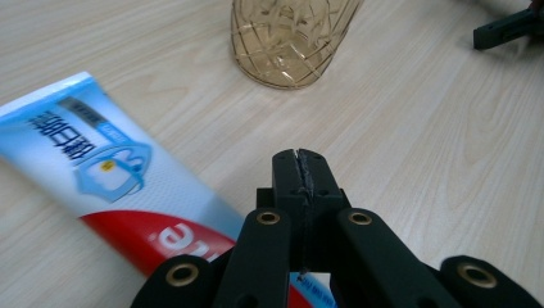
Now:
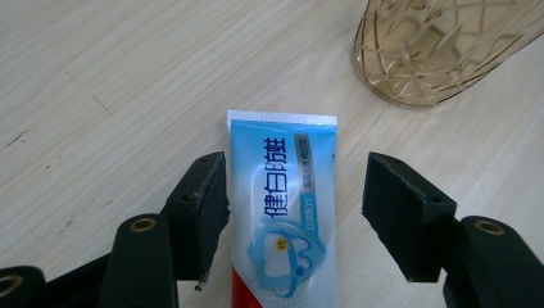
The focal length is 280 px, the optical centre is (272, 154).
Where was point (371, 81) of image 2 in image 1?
[241, 63]
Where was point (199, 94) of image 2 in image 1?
[76, 60]
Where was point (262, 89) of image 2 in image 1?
[141, 62]
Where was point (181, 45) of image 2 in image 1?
[67, 21]
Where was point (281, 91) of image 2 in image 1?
[160, 66]
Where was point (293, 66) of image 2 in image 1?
[175, 48]
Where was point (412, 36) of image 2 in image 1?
[258, 14]
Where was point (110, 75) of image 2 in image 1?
out of view
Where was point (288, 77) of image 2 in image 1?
[168, 56]
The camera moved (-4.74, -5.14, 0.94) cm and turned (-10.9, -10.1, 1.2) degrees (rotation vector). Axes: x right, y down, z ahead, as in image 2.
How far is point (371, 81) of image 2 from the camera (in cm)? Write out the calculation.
Same point in image 1: (241, 63)
Lens distortion: small
Without the rotation = (241, 63) rotated by (10.9, 10.1, -1.2) degrees = (287, 0)
Parallax in x = 287 − 371 = -84 px
Pixels from centre = 287 − 272 = 15 px
Depth = (focal length × move right − pixels from centre × move ahead) ÷ parallax = (280 × (-4.74) − 15 × 0.94) ÷ (-84) = (-1327.2 − 14.1) ÷ (-84) = -1341.3 ÷ (-84) = 16.0 cm
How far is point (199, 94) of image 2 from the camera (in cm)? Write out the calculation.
Same point in image 1: (76, 60)
Lens distortion: small
Without the rotation = (76, 60) rotated by (10.9, 10.1, -1.2) degrees = (128, 13)
Parallax in y = 13 − 94 = -81 px
Pixels from centre = 13 − 154 = -141 px
Depth = (focal length × move down − pixels from centre × move ahead) ÷ parallax = (280 × (-5.14) − (-141) × 0.94) ÷ (-81) = (-1439.2 − (-132.54)) ÷ (-81) = -1306.66 ÷ (-81) = 16.1 cm
